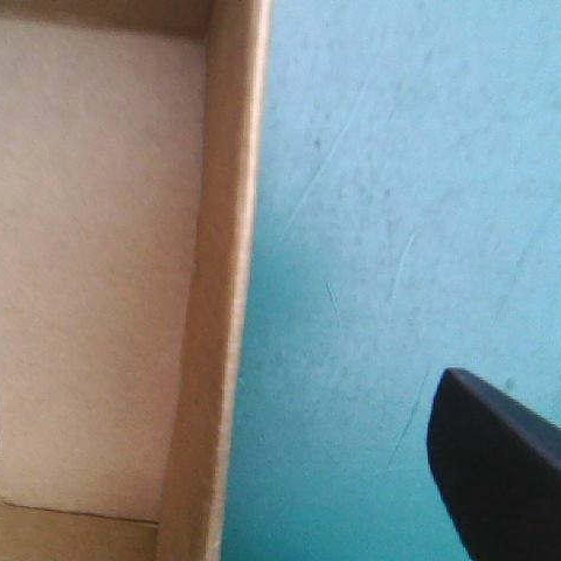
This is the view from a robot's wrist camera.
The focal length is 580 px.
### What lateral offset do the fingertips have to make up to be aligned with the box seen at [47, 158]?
6.0 cm to the left

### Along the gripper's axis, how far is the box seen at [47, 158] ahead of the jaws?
10.6 cm

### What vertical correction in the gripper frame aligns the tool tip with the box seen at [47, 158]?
3.1 cm up

